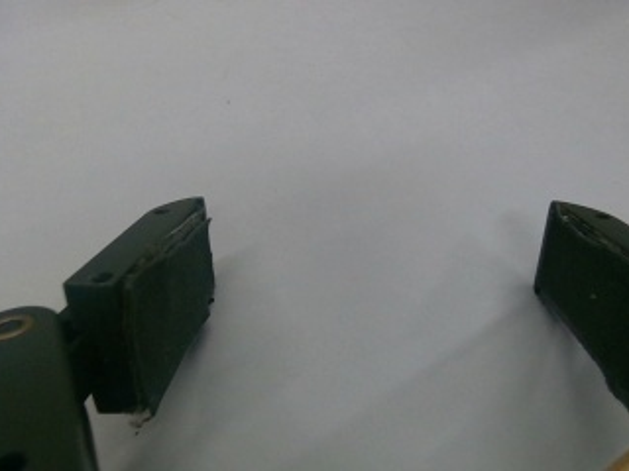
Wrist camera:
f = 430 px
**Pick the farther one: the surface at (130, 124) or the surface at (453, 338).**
surface at (130, 124)

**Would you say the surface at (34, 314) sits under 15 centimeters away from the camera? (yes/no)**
yes

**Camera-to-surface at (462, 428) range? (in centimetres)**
8.6

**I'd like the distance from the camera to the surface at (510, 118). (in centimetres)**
13.6

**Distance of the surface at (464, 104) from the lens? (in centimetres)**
14.1

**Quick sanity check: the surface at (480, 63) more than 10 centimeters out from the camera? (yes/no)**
yes

